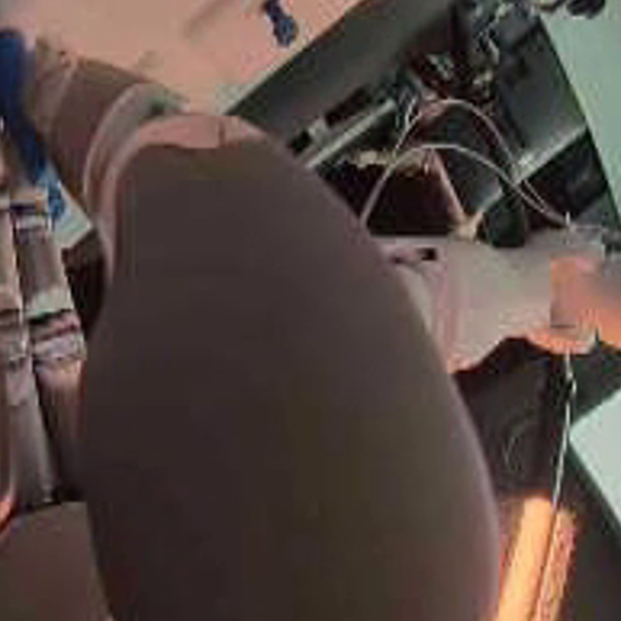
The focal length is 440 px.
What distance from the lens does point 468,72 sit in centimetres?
65.4

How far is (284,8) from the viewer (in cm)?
22.3

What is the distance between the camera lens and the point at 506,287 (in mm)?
491

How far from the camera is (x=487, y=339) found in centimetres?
47.7

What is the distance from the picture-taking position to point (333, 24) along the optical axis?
1.095ft

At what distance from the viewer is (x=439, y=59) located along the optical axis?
2.321 ft

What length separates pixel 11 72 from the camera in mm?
91

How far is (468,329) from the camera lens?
45.9 cm

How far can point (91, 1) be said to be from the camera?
0.394 ft

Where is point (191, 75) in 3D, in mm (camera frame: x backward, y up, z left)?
(-225, 107, 62)
